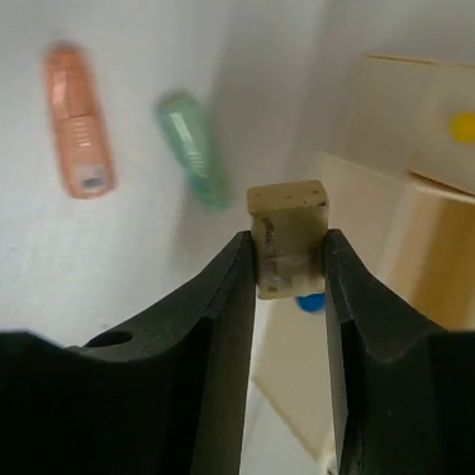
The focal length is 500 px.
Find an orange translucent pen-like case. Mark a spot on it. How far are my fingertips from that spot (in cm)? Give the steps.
Where the fingertips would meet: at (291, 240), depth ≈ 14.9 cm
Orange translucent pen-like case: at (80, 133), depth ≈ 27.6 cm
Ahead = object depth - fingertip depth = 27.6 - 14.9 = 12.7 cm
Right of the fingertips ≈ -12.1 cm
Down from the fingertips ≈ -4.3 cm
Distance = sqrt(ahead^2 + right^2 + down^2) = sqrt(12.7^2 + (-12.1)^2 + (-4.3)^2) = 18.1 cm
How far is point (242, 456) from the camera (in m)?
0.433
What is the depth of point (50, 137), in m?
0.279
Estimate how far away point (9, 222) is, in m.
0.278
